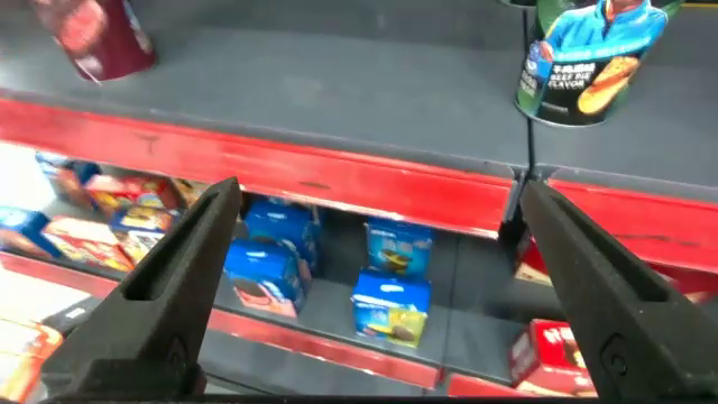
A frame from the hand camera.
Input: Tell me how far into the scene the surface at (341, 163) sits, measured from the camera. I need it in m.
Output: 0.246 m from the camera.
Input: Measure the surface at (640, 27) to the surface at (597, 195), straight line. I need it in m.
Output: About 0.092 m.
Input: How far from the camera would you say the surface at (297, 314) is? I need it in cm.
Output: It's roughly 60.3 cm from the lens.
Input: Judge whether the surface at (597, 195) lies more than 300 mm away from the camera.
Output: no
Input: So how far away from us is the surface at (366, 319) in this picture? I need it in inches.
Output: I'd say 20.7 in.
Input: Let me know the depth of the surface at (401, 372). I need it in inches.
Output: I'd estimate 23.3 in.
